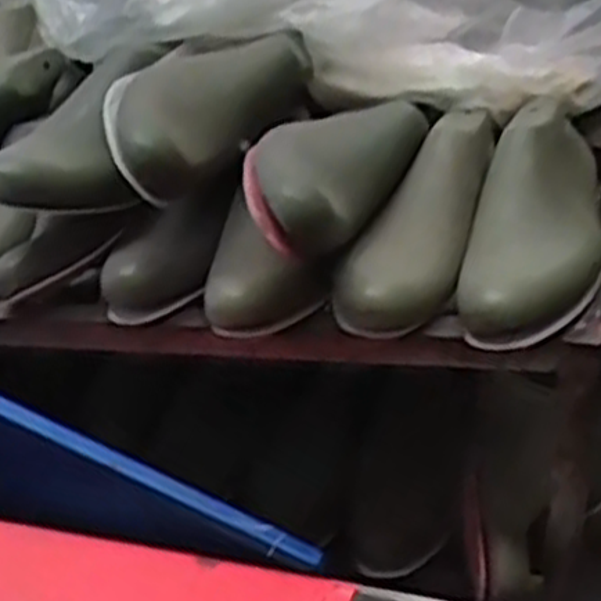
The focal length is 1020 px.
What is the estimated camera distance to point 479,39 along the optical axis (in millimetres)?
935

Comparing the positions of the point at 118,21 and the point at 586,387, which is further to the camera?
the point at 118,21

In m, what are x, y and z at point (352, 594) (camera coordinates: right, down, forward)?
(0.031, 0.177, 0.606)

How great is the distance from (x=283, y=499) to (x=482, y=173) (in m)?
0.389

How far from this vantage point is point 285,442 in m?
0.960

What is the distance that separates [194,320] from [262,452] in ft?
0.795

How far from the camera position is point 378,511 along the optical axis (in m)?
0.980

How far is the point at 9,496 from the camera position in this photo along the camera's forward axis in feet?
2.777

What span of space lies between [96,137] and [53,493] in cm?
30.3

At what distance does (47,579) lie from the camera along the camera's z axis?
25.10 inches

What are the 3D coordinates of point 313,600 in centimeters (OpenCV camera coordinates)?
(0.8, 18.2, 60.8)

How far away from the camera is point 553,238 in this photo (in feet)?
2.421

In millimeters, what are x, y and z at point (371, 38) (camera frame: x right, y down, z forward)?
(58, -214, 858)

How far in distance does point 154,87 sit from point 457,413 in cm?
37.2

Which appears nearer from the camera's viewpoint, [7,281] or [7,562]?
[7,562]

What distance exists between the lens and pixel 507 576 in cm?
80.1

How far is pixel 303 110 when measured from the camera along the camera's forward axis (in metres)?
0.906

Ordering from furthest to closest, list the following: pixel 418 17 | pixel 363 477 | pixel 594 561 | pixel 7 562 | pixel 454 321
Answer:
pixel 594 561, pixel 363 477, pixel 418 17, pixel 454 321, pixel 7 562

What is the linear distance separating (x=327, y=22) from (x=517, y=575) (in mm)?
453

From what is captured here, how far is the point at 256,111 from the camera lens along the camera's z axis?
0.806 m

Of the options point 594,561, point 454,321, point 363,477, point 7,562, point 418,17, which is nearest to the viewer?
point 7,562

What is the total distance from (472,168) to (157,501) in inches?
13.96
